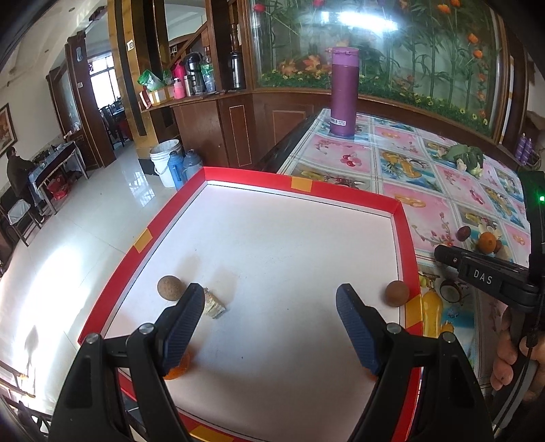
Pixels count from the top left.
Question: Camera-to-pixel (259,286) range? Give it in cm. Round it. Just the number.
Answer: 18

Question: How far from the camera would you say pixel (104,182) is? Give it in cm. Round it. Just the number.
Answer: 210

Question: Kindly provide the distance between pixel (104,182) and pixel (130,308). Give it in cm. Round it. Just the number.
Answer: 293

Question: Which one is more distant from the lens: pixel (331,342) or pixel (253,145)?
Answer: pixel (253,145)

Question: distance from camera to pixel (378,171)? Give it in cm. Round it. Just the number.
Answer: 32

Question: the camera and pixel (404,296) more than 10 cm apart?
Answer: yes

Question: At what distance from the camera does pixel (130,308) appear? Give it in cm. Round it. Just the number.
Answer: 16

